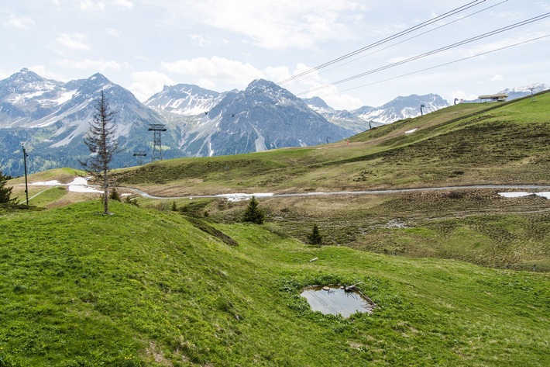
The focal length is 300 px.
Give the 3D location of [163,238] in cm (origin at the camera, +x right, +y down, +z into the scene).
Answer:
(-1007, 495, 2728)

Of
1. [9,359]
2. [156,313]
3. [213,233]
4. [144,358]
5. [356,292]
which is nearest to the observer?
[9,359]

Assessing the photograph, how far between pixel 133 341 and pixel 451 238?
2193 inches

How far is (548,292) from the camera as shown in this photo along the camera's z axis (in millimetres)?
32125

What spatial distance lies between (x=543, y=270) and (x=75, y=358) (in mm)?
52816

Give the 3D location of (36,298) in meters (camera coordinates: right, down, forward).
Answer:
(-11.92, 5.74, 15.17)

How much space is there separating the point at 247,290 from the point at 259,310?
3.09 meters

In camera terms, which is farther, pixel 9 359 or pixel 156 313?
pixel 156 313

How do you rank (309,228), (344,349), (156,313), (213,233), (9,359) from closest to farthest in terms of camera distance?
1. (9,359)
2. (156,313)
3. (344,349)
4. (213,233)
5. (309,228)

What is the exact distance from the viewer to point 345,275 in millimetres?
31938

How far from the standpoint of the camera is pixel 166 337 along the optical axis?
15.3m

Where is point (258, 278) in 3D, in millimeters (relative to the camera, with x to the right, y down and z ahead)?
(-1608, 9197, 29266)

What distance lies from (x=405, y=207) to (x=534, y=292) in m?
42.1

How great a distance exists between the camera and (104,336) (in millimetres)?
13898

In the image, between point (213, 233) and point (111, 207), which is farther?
point (213, 233)

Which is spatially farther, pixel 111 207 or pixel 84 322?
pixel 111 207

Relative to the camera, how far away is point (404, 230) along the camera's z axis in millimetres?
60438

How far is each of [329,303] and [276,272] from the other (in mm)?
6955

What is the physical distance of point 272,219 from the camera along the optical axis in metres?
77.7

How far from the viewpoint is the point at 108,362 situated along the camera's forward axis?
41.9 feet

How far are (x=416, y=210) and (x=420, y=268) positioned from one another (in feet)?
120

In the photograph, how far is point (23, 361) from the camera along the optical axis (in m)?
11.5

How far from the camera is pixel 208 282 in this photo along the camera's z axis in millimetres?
23406
